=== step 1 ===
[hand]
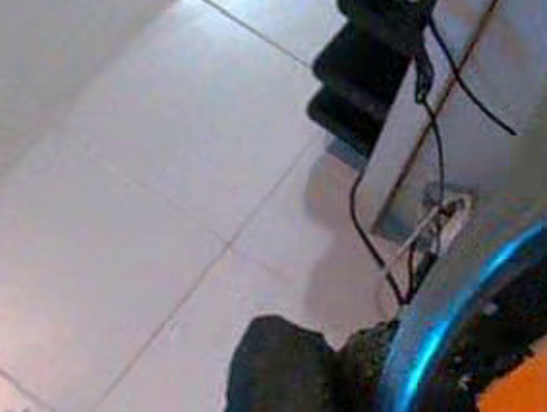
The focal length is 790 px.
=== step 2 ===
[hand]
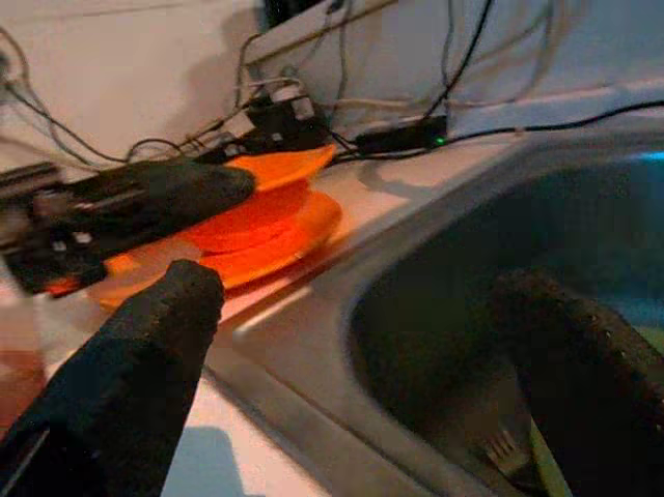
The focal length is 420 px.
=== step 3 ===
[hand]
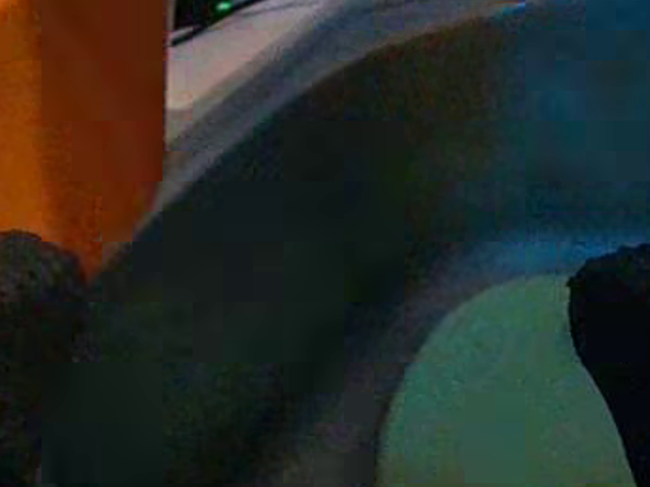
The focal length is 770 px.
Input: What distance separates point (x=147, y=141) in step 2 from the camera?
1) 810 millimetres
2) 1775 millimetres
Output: 1
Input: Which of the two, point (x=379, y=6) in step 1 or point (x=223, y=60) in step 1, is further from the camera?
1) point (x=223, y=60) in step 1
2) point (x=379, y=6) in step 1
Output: 1
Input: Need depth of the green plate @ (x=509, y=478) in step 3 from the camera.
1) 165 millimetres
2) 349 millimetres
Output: 2
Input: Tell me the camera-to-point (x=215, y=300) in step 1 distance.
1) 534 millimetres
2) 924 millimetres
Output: 2
